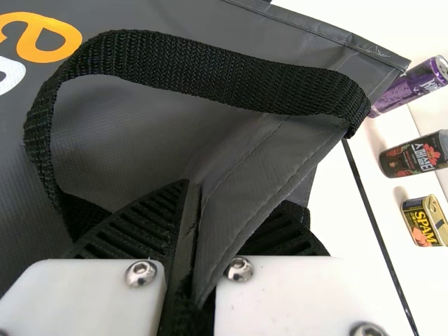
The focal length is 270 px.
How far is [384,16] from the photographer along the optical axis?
1.784 ft

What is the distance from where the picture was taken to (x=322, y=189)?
1.526 ft

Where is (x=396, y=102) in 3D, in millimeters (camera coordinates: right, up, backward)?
(350, 124, -549)

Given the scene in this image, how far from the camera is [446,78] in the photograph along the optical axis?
1.544 feet

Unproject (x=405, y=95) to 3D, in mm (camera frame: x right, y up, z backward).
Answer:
(355, 132, -528)

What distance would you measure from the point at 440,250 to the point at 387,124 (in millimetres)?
290

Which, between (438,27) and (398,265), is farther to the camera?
(438,27)

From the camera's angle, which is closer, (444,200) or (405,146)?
(405,146)

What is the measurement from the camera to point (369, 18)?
21.05 inches

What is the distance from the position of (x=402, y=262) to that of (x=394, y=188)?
0.480ft

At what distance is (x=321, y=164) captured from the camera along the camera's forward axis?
0.48m

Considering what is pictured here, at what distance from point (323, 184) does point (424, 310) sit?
1.007 feet

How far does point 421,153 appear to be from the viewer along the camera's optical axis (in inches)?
18.94

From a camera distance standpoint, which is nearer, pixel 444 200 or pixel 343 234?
pixel 343 234

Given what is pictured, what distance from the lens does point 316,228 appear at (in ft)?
1.42

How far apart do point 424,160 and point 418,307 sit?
26.6 centimetres

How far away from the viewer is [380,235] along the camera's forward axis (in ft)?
1.64

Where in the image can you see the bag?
(259, 171)
